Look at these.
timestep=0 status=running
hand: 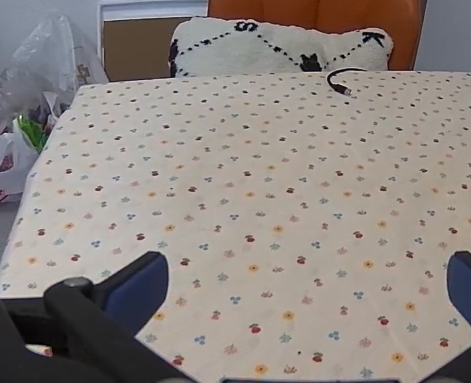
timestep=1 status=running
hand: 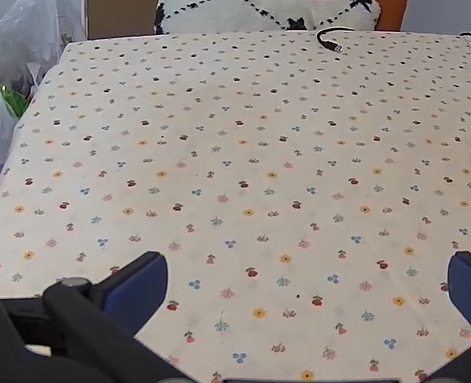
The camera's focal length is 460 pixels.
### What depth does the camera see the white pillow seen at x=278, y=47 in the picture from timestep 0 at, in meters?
0.930 m

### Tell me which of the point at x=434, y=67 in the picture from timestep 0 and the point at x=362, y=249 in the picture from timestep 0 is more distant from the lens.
the point at x=434, y=67 in the picture from timestep 0

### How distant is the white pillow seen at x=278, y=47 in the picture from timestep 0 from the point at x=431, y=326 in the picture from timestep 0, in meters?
0.751 m

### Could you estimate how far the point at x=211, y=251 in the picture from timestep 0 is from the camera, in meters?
0.361 m

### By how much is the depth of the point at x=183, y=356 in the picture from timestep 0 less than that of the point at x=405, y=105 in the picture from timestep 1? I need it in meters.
0.181 m

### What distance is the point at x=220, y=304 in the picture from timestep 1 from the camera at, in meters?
0.280 m

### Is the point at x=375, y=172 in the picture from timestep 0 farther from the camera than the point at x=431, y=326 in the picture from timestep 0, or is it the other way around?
the point at x=375, y=172 in the picture from timestep 0

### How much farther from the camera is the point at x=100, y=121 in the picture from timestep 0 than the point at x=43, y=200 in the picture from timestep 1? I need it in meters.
0.177 m

